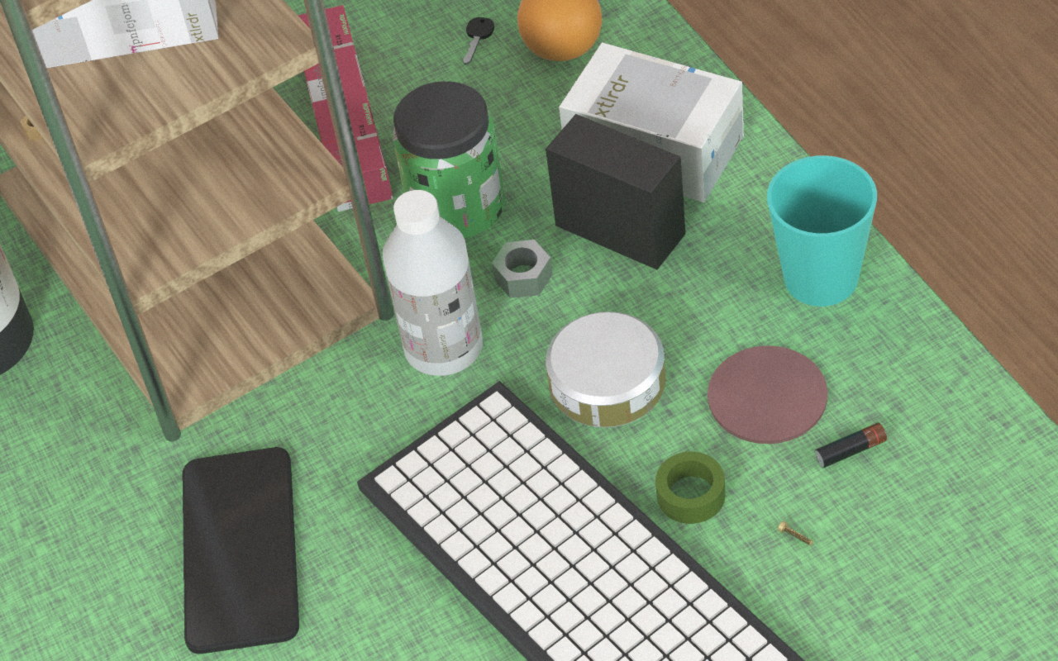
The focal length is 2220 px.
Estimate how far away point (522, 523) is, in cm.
152.0
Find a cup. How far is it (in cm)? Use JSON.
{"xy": [822, 209], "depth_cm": 163.7}
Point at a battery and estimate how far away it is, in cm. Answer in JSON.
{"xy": [850, 444], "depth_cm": 153.9}
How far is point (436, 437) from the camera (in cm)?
157.3
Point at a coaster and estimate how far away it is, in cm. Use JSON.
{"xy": [767, 394], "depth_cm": 158.5}
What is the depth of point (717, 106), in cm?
168.8
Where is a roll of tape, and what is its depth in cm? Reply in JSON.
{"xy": [693, 506], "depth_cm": 151.3}
